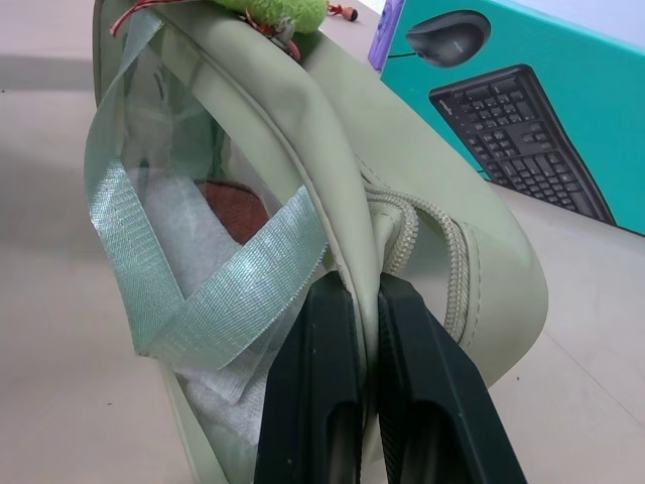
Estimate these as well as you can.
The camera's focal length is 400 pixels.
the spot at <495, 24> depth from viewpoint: 33 cm
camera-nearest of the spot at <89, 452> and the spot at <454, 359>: the spot at <454, 359>
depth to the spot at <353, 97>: 14 cm
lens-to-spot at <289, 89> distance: 11 cm
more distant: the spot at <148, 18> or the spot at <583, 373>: the spot at <583, 373>
